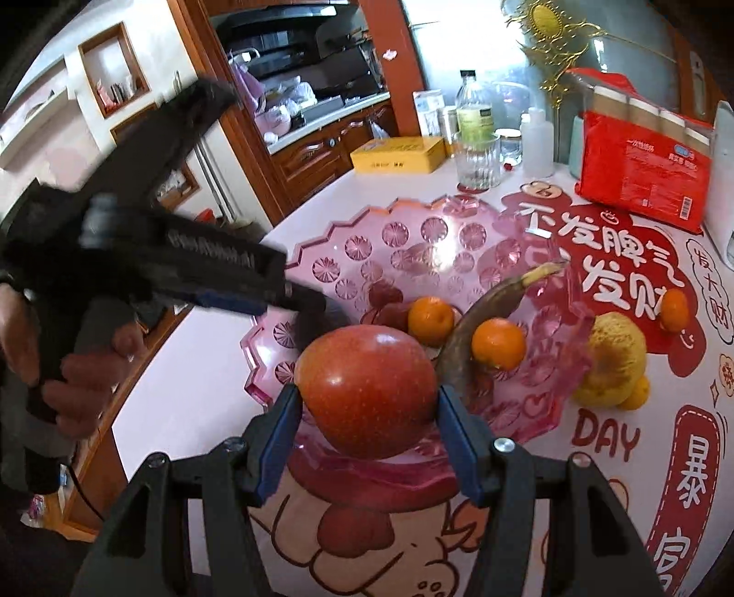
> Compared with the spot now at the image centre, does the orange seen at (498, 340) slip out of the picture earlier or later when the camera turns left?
earlier
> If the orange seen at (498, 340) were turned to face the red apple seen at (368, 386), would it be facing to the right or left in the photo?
left
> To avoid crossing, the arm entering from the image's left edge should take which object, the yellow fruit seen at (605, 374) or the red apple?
the red apple
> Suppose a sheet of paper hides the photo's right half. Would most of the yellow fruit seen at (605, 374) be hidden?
yes
